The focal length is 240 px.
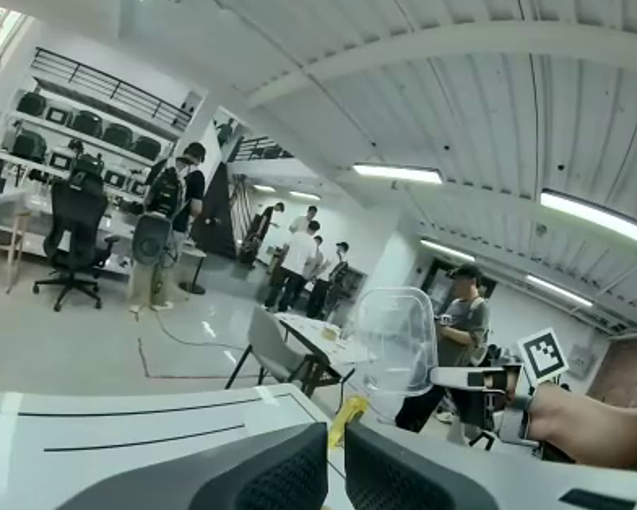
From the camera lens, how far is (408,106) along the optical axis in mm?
2351

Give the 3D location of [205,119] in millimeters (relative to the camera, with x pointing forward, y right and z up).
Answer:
(3236, -1577, 1946)

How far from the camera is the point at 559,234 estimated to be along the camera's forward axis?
2573 mm

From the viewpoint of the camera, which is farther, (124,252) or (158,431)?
(124,252)

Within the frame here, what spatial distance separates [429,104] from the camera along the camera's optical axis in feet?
7.109

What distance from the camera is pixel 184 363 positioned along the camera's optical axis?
181.4 cm

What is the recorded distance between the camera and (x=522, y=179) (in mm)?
2283

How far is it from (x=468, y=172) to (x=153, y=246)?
364.9 cm

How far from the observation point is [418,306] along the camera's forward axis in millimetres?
340

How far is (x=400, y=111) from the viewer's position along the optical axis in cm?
248.7

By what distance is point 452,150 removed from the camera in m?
2.624

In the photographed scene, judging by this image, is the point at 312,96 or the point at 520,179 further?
the point at 312,96

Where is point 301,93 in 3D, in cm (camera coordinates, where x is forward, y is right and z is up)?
(293.5, -23.2, 204.3)

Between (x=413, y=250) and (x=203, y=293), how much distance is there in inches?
157.77

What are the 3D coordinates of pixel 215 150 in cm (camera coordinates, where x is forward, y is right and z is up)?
(573.9, -247.5, 258.2)

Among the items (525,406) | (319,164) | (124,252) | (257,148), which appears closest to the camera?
(525,406)

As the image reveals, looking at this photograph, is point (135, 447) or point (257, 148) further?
point (257, 148)

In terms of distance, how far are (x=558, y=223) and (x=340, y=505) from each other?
3708 millimetres

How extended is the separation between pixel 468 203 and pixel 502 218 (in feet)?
1.865

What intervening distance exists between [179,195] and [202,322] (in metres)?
1.450

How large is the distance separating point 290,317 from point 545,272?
4.661m

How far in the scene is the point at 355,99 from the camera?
8.744 ft

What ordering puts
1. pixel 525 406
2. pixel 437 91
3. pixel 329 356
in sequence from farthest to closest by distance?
pixel 437 91 → pixel 329 356 → pixel 525 406
